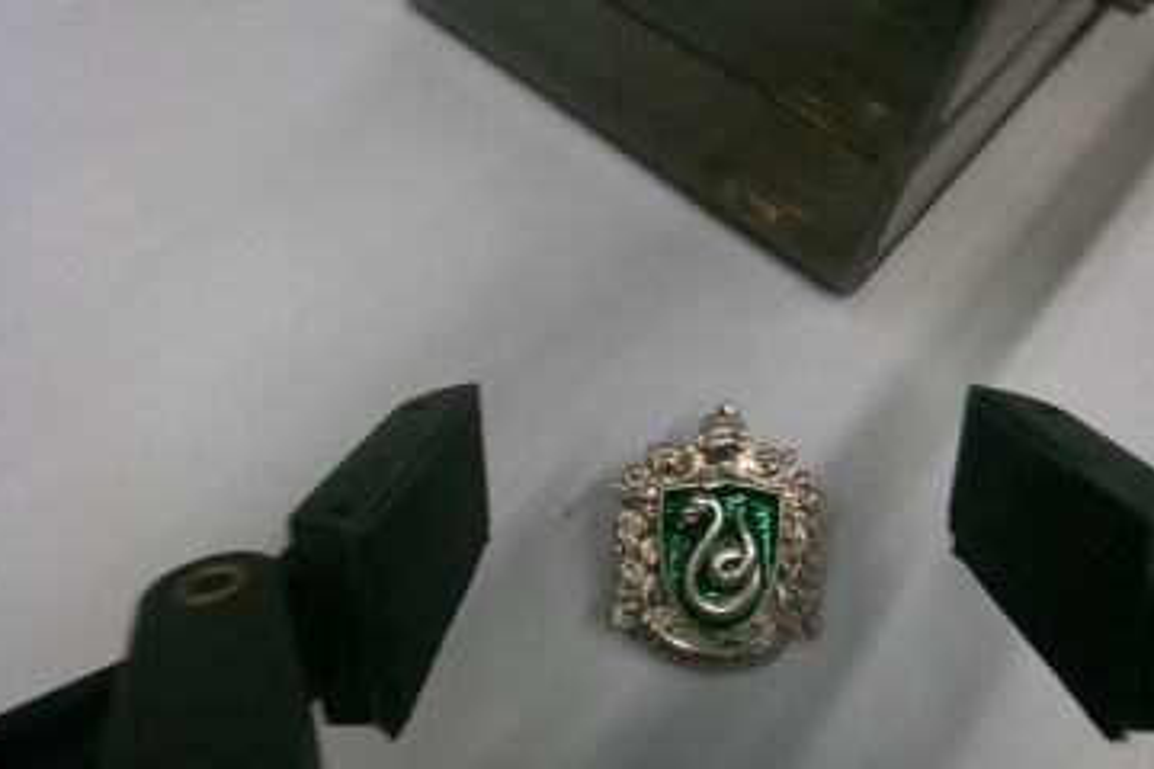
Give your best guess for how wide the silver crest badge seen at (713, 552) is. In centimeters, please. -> Best guess: 3.2 centimeters.
